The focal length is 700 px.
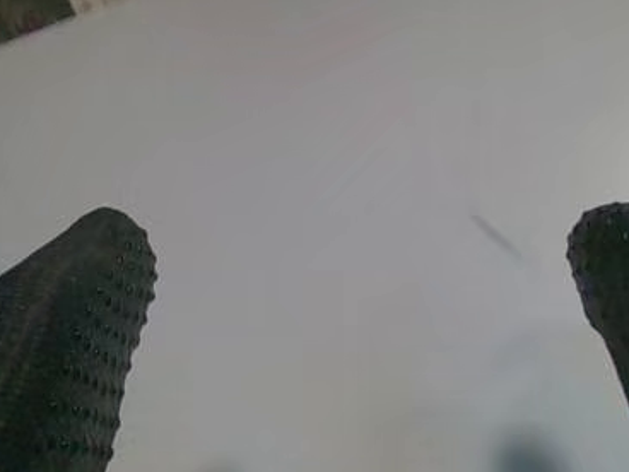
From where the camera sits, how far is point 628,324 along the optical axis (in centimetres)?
9.0

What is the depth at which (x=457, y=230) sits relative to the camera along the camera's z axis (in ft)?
0.783

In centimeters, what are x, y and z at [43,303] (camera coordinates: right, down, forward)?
(-2.8, 0.7, 7.3)

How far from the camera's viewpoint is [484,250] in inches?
8.98

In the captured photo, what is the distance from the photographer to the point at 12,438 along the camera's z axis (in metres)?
0.063

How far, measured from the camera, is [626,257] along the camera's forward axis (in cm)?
9.0

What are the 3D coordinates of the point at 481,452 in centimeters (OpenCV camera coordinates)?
(4.1, 5.3, 17.6)

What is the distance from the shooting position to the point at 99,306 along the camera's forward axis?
8.3 cm

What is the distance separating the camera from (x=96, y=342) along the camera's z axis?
82 mm

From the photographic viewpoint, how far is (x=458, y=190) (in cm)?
25.5

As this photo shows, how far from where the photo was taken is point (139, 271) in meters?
0.099

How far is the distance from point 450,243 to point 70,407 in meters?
0.176

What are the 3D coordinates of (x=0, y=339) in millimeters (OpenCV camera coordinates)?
(-31, 10, 69)
